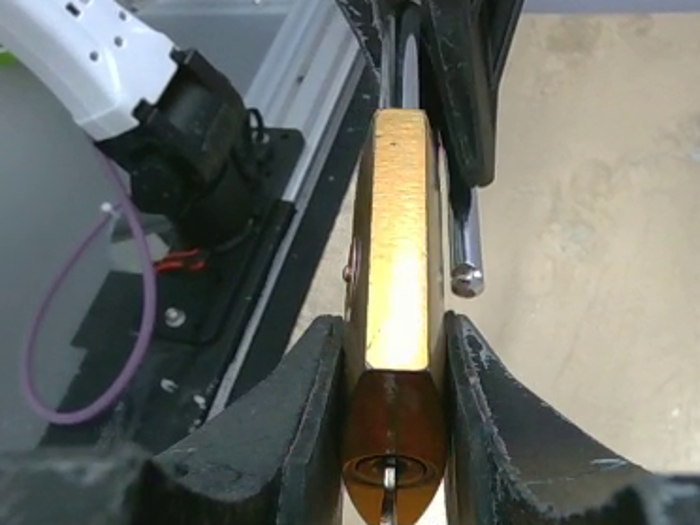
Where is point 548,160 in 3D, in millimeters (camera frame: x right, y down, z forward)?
(146, -75, 534)

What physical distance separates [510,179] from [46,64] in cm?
31.4

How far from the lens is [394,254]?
108 millimetres

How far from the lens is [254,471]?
0.076 m

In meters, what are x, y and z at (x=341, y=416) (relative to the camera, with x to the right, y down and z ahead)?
(-0.001, 0.025, 0.121)

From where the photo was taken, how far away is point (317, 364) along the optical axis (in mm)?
113

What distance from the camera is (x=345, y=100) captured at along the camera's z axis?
0.639 meters

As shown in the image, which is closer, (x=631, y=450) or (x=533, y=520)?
(x=533, y=520)

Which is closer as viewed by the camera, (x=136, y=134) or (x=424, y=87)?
(x=424, y=87)

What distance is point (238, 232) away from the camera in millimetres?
552

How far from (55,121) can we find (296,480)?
2.343 ft

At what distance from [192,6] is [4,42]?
1.247ft

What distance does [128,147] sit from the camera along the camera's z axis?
0.465 metres

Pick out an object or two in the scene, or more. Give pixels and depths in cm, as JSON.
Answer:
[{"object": "brass padlock", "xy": [399, 221], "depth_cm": 11.1}, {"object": "key", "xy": [388, 503], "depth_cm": 10.9}]

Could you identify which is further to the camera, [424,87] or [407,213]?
[424,87]

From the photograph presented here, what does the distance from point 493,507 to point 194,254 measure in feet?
1.660

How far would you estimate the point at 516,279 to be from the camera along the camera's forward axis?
487mm

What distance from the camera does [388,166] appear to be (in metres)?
0.118
